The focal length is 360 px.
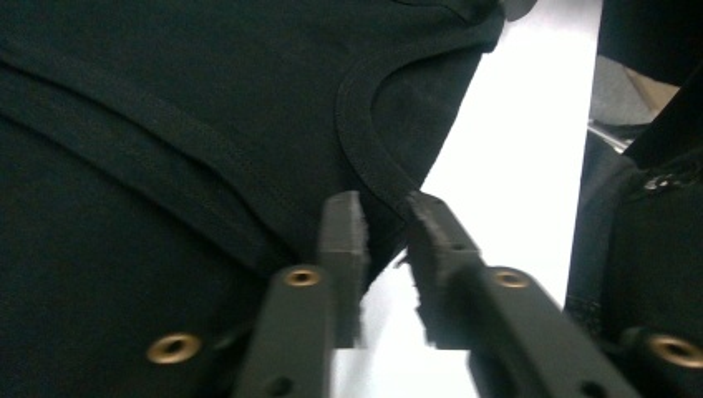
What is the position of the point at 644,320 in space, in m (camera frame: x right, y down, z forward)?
(0.177, 0.074, 0.216)

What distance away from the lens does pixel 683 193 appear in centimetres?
24.6

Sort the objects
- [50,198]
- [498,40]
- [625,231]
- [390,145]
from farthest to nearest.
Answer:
[625,231] > [498,40] > [390,145] > [50,198]

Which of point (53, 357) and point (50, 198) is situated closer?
point (53, 357)

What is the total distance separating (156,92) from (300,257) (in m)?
0.10

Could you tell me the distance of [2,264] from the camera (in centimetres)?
11.3

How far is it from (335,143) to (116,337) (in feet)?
0.35

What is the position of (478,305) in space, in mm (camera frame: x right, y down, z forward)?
(24, 20, 68)

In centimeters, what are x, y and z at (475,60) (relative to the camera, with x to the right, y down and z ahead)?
(7.4, -8.3, 21.6)

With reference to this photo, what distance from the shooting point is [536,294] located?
0.07m

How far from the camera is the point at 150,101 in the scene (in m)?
0.15

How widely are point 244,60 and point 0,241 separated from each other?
0.12 m

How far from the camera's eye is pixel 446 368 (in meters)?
0.13

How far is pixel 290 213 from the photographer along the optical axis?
0.457 ft

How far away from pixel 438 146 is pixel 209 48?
122mm

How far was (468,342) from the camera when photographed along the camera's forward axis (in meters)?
0.08

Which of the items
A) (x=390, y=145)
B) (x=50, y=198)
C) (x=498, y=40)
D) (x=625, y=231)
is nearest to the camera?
(x=50, y=198)

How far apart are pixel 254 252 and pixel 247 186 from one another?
27mm

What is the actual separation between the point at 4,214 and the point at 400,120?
0.16 metres

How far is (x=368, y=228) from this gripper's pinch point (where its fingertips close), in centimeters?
1.5

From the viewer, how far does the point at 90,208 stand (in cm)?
12.7

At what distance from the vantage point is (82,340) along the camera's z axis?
0.11m

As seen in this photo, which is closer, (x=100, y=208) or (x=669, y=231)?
(x=100, y=208)

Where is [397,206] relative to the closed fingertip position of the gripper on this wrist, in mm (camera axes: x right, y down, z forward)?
(7, -5, 18)

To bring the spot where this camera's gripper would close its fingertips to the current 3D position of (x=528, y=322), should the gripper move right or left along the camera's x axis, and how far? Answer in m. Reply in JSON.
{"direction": "right", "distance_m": 0.019}

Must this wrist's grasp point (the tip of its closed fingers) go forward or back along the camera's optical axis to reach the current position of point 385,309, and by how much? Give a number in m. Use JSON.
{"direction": "forward", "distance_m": 0.021}

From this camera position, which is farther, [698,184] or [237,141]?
[698,184]
